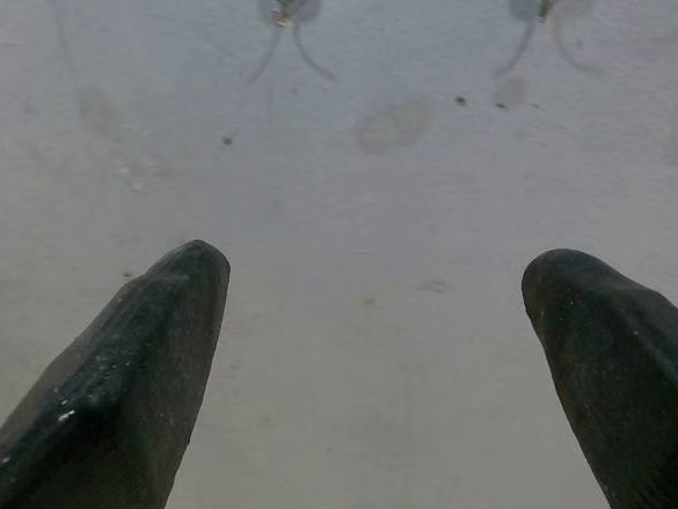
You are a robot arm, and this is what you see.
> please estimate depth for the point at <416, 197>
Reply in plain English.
The depth is 42.2cm.
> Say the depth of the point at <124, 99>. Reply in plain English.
Around 47.8cm.
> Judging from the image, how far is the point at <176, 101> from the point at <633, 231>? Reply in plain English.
Just about 43.0cm.
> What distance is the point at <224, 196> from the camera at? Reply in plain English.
48.4cm, roughly.
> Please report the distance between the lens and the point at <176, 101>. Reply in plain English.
It's 46.2cm away.
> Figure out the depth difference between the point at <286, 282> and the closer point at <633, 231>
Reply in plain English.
11.5cm more distance.
